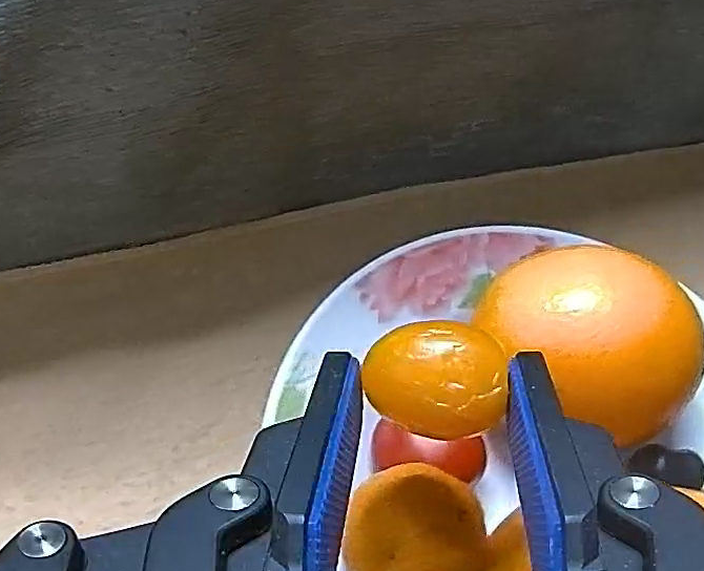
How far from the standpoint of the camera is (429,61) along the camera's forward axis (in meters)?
0.195

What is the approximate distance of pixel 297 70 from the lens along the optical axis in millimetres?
175

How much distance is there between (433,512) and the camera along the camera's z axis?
0.470ft

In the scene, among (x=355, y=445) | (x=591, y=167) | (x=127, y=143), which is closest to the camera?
(x=355, y=445)

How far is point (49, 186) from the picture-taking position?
16.5cm

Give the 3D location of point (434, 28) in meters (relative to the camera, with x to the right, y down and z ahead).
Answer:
(0.024, -0.078, 0.185)

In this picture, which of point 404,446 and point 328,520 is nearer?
point 328,520

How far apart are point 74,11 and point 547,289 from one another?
0.469ft

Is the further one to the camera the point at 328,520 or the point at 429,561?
the point at 429,561

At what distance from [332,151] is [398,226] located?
0.044 m

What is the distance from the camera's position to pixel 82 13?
0.132 metres

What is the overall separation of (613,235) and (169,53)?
198 millimetres

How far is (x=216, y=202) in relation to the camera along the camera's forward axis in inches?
8.01

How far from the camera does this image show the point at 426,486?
0.147 m

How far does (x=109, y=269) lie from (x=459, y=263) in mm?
118

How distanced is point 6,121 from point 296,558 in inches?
5.00

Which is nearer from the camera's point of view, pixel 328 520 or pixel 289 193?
pixel 328 520

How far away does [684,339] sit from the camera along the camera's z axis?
169mm

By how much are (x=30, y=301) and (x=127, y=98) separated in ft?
0.273

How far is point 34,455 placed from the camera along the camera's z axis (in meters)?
0.179

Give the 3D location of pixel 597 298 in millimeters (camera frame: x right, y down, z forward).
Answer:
(67, 5, 169)

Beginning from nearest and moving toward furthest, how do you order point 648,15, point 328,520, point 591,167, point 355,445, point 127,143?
point 328,520, point 355,445, point 127,143, point 648,15, point 591,167

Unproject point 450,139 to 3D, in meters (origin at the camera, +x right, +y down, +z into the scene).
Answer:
(0.036, -0.054, 0.232)
